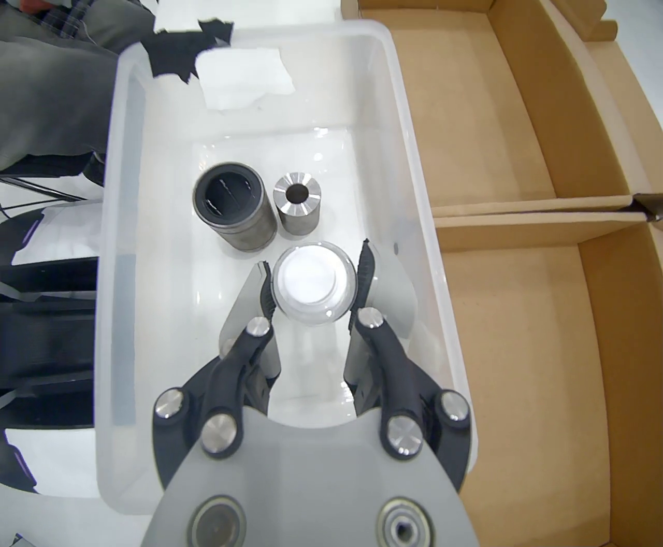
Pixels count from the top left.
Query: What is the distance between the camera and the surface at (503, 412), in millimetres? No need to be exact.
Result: 213
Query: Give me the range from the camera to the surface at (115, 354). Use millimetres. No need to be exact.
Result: 134
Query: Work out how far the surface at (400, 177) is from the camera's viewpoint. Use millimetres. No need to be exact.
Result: 170
